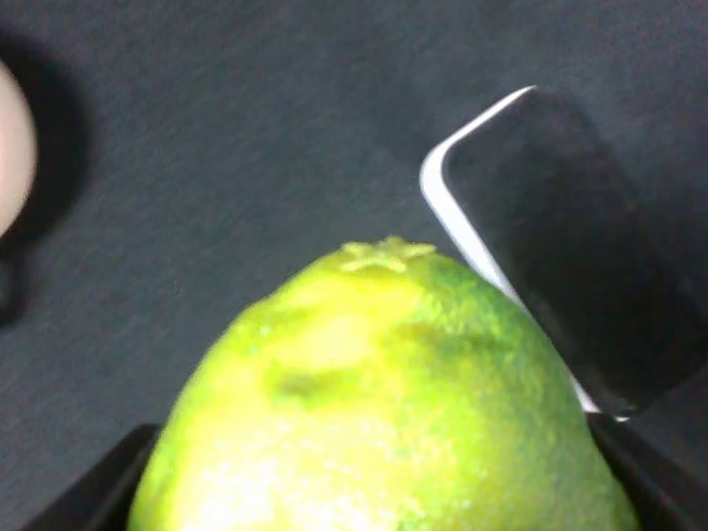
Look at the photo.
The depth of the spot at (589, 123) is 309 mm.
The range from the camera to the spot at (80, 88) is 298 mm.
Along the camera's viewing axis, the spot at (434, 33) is 308 mm out.
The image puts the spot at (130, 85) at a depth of 299 mm.
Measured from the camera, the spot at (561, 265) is 287 mm away.
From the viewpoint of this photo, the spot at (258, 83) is 303 mm away.
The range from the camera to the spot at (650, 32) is 314 mm.
